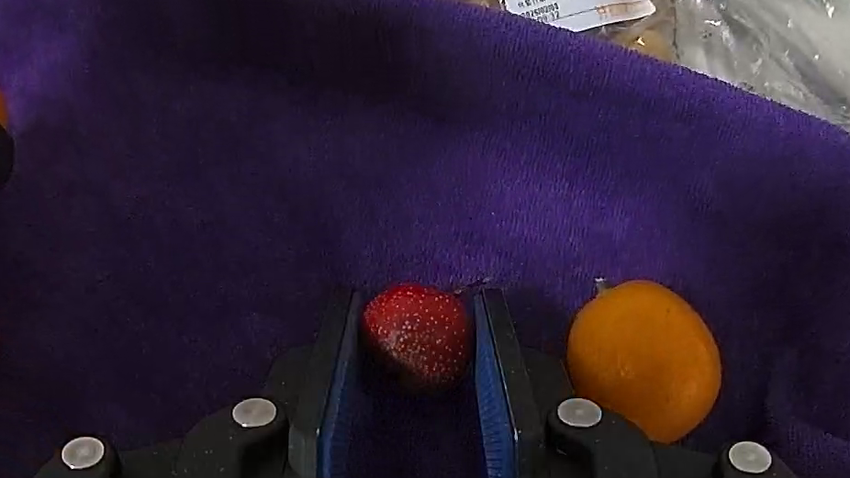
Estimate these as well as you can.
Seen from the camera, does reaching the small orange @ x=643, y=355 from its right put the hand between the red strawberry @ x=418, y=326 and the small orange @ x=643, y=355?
No.
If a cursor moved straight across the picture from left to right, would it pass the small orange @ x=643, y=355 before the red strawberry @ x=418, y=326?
No.
